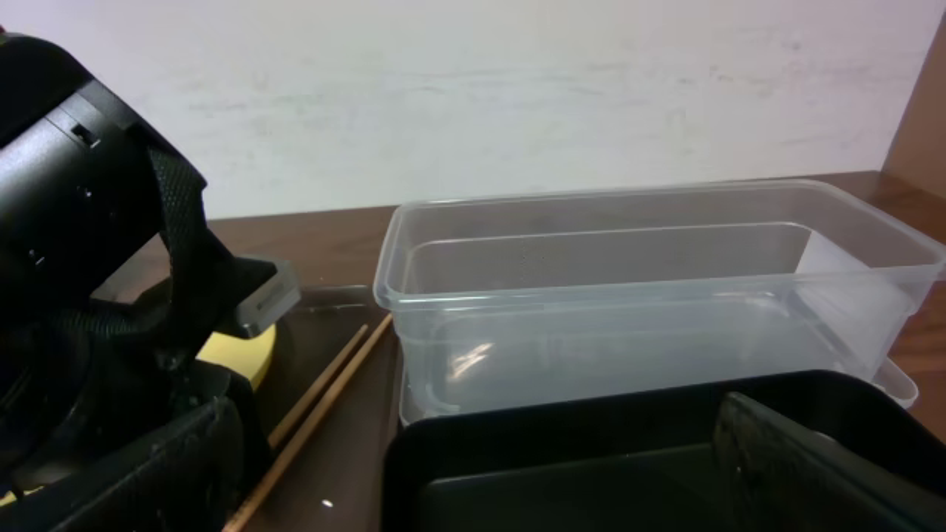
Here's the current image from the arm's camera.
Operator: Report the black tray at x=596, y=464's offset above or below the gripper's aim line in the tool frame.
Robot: Shift 5.7 inches down.
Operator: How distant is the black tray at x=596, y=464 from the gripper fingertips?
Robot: Looks like 8.1 inches.
